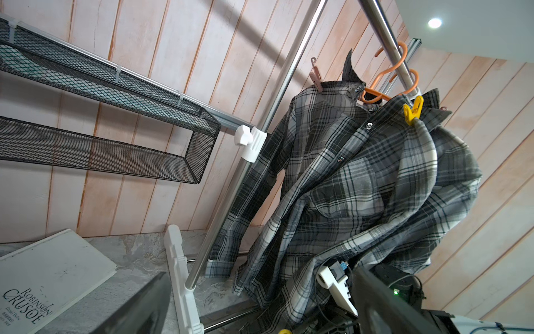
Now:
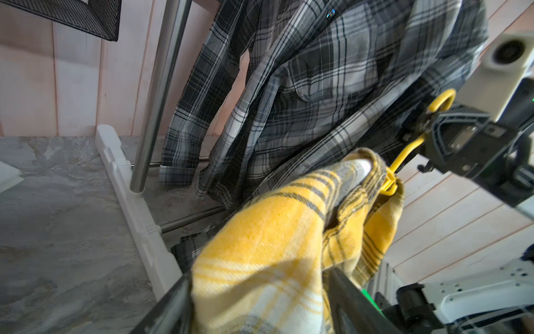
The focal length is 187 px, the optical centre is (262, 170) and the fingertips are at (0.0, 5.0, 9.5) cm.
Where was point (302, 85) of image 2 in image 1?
[322, 206]
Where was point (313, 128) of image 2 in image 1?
[335, 241]
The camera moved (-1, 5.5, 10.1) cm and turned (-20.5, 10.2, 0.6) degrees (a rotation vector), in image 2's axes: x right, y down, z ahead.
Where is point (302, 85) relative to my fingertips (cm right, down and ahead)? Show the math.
Match in image 1: (322, 206)
Lens distortion: small, but non-square pixels can throw off triangulation
Depth ≈ 28.9 cm
Right of the camera ≈ 6.2 cm
Down from the camera ≈ -12.4 cm
Offset = (right, down, depth) - fingertips = (6.2, -12.4, 28.9) - (0.0, 5.0, 9.5) = (6.2, -17.4, 19.4) cm
Would closing now pinch that exact spot? no
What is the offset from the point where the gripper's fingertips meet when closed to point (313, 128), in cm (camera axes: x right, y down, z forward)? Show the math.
Match in image 1: (335, 241)
Lens distortion: small, but non-square pixels can throw off triangulation
Depth ≈ 31.8 cm
Right of the camera ≈ 8.8 cm
Down from the camera ≈ -6.7 cm
Offset = (right, down, depth) - fingertips = (8.8, -6.7, 31.8) - (0.0, 5.0, 9.5) = (8.8, -11.7, 22.3) cm
Would closing now pinch that exact spot? no
